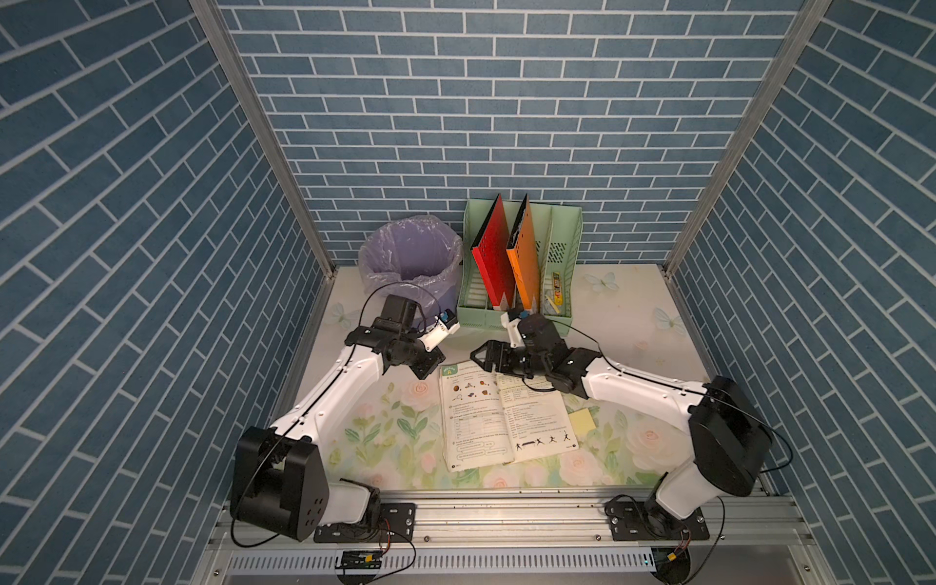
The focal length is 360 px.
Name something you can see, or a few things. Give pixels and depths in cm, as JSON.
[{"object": "red folder", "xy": [493, 252], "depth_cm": 87.3}, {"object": "purple trash bin", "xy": [419, 256], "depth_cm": 101.3}, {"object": "orange folder", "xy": [522, 251], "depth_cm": 89.0}, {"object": "pens in organizer", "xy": [556, 277], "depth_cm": 119.0}, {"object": "aluminium rail frame", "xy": [499, 536], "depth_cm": 74.0}]
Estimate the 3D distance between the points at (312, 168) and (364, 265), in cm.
36.4
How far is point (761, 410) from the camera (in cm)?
87.1
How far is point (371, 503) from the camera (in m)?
0.662
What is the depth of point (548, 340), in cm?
65.2
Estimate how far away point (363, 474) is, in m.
0.820
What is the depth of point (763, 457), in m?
0.467
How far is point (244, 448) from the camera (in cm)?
41.6
